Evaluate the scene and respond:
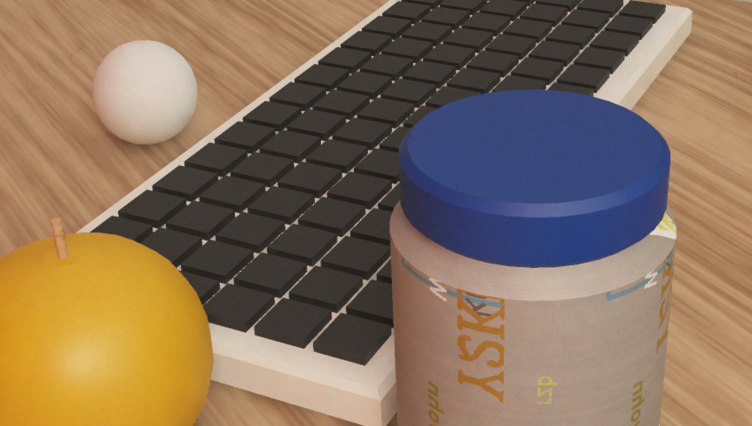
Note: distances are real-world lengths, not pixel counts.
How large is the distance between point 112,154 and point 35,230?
5.8 cm

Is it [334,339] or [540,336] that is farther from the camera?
[334,339]

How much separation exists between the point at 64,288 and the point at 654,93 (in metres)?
0.296

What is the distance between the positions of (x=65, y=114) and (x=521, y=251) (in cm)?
31.5

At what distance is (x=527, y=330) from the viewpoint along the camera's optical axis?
26.7 cm

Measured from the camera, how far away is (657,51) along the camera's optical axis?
1.742ft

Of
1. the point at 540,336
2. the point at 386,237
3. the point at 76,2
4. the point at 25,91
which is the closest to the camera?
the point at 540,336

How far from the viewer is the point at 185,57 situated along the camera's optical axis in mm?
578

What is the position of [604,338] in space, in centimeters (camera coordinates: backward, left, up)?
(-27.1, -4.8, -2.6)

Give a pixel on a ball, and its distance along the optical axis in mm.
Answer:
(144, 92), 478 mm

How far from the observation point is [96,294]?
305mm

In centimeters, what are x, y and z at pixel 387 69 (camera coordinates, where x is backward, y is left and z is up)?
(-51.5, -0.5, 5.7)

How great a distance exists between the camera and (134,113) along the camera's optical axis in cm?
48.0

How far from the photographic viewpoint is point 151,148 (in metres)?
0.500

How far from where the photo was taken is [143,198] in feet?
1.412

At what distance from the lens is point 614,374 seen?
27.7 centimetres

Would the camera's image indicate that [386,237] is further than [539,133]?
Yes

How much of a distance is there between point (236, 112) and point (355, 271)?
15.8cm
